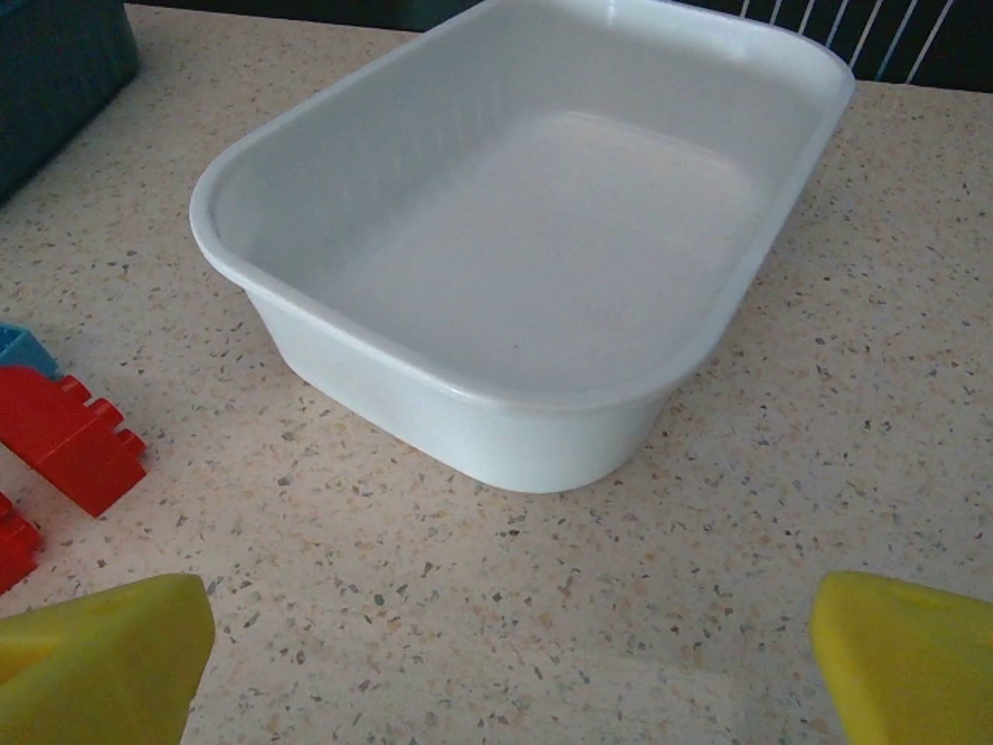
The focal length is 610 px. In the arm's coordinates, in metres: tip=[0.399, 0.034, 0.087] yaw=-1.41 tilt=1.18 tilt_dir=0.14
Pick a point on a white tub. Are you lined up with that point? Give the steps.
White tub: pixel (528, 249)
Where the gripper would land, going straight down: (496, 720)
Offset right in the image ≈ 0.014 m
Offset up in the image ≈ 0.180 m
Image right, in the arm's axes = (cos(yaw), sin(yaw)) = (cos(-1.41), sin(-1.41)) = (0.160, -0.987)
Image up, in the arm's axes = (-sin(yaw), cos(yaw)) = (0.987, 0.160)
Move = offset right × image right + offset up × image up = 0.014 × (0.160, -0.987) + 0.180 × (0.987, 0.160) = (0.180, 0.015) m
New position = tip + move = (0.399, 0.034) + (0.180, 0.015) = (0.579, 0.049) m
Distance to move = √(0.180² + 0.015²) = 0.181 m
Lined up (within 0.02 m)? 0.181 ≥ 0.02, so no
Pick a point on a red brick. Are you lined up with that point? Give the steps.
Red brick: pixel (70, 435)
Where the gripper would land, going straight down: (496, 720)
Offset right in the image ≈ -0.120 m
Offset up in the image ≈ 0.064 m
Image right, in the arm's axes = (cos(yaw), sin(yaw)) = (cos(-1.41), sin(-1.41)) = (0.160, -0.987)
Image up, in the arm's axes = (-sin(yaw), cos(yaw)) = (0.987, 0.160)
Move = offset right × image right + offset up × image up = -0.120 × (0.160, -0.987) + 0.064 × (0.987, 0.160) = (0.044, 0.129) m
New position = tip + move = (0.399, 0.034) + (0.044, 0.129) = (0.443, 0.163) m
Distance to move = √(0.044² + 0.129²) = 0.136 m
Lined up (within 0.02 m)? 0.136 ≥ 0.02, so no
